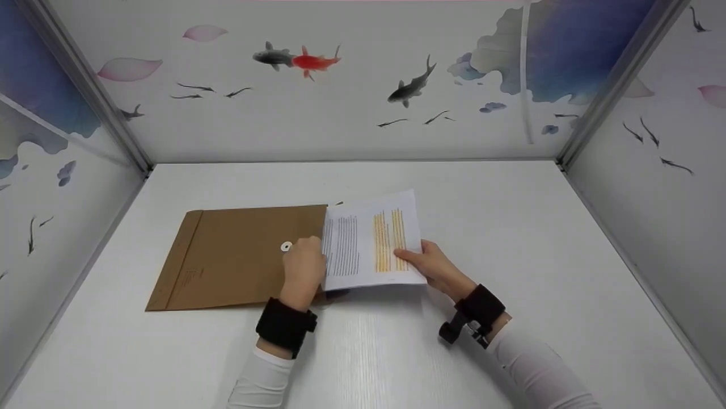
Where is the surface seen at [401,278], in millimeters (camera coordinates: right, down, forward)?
(77, 132, 531)

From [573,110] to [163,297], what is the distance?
103.9cm

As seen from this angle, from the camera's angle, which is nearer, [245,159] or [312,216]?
[312,216]

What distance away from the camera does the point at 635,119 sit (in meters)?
0.693

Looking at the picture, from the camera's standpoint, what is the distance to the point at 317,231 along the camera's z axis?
0.660 metres

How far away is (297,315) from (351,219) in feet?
0.853

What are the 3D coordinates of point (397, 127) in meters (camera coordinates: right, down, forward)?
(0.107, -0.202, 0.805)

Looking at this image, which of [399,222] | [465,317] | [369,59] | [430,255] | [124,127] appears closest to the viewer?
[465,317]

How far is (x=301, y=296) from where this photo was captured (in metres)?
0.443

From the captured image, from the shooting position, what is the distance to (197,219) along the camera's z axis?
0.689m

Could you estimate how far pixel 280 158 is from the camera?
32.52 inches

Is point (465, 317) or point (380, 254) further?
point (380, 254)

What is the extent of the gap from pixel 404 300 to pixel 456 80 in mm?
524

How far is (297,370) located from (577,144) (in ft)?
2.933

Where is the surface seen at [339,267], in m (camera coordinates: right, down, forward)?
(-0.035, 0.123, 0.583)

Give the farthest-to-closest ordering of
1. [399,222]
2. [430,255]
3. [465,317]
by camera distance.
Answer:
[399,222] > [430,255] > [465,317]

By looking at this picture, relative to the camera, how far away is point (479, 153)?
0.869m

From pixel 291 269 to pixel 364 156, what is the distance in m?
0.459

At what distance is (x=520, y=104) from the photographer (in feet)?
2.527

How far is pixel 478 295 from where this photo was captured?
48.5 centimetres

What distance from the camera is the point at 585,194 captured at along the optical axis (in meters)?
0.842

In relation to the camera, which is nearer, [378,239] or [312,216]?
[378,239]

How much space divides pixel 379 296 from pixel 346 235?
13.9cm
